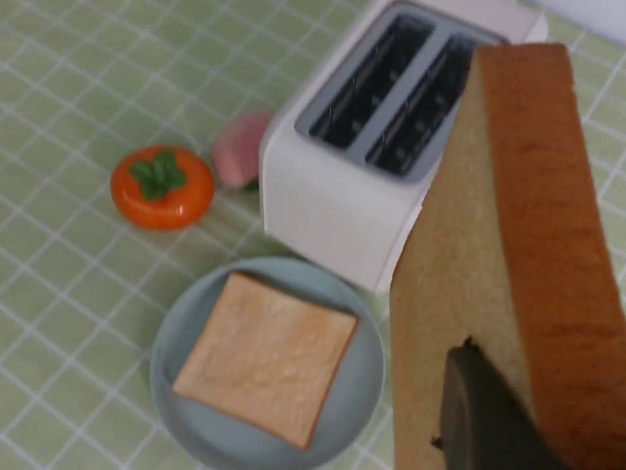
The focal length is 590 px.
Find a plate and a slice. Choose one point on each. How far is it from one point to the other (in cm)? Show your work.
Plate: at (231, 446), depth ≈ 46.4 cm
Slice: at (263, 361), depth ≈ 45.9 cm
Difference in the image plane ≈ 7.2 cm
Depth difference = 46.4 - 45.9 = 0.5 cm
Distance = sqrt(difference in the image plane^2 + depth difference^2) = sqrt(7.2^2 + 0.5^2) = 7.2 cm
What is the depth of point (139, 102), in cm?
61.8
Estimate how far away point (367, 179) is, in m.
0.372
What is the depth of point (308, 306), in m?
0.474
